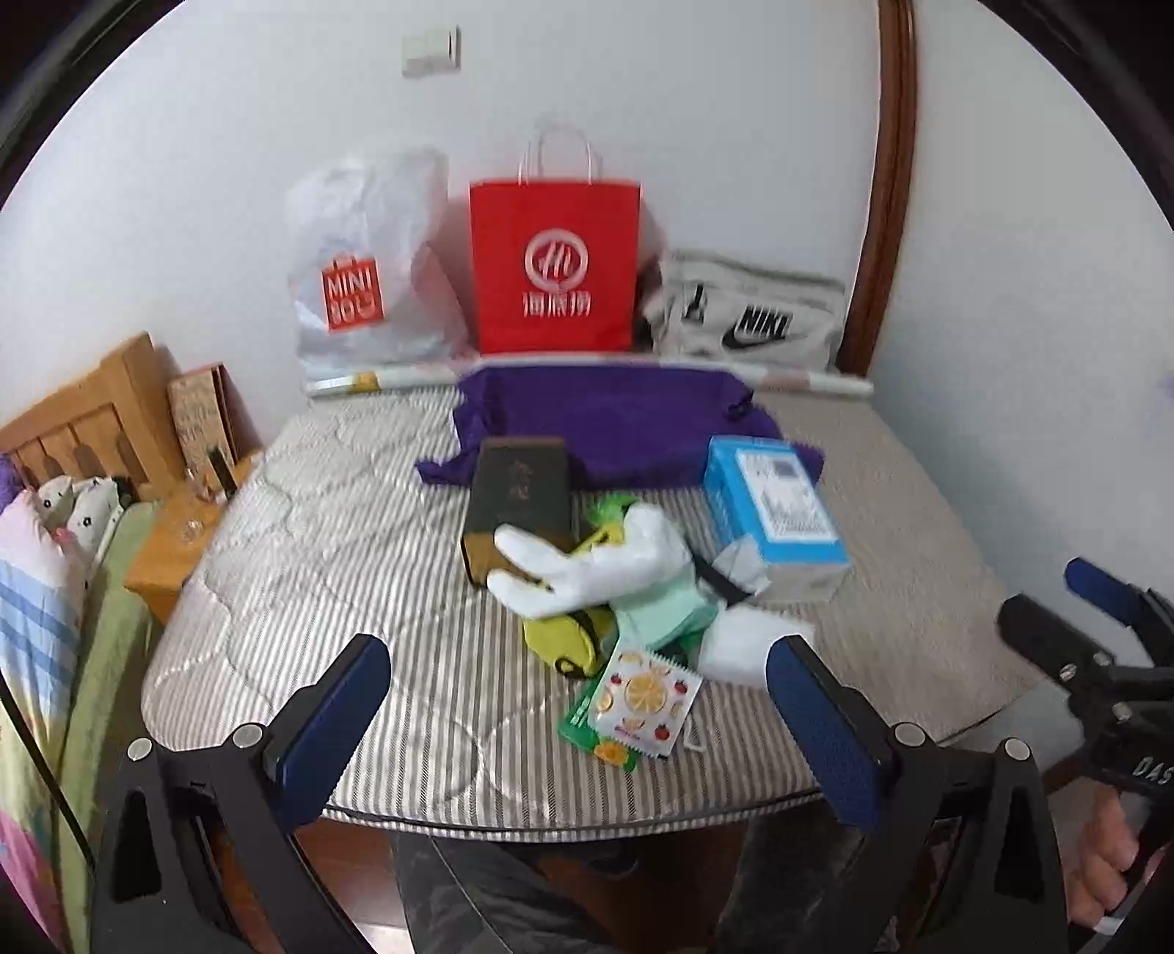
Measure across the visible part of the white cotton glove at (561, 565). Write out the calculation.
True size ≈ 13.6 cm
Edge pixels: (488, 577), (686, 546)
Apparent size = √((686 − 488)² + (577 − 546)²) = 200 px
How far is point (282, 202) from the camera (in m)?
0.489
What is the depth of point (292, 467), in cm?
45.4
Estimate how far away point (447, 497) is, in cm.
42.7
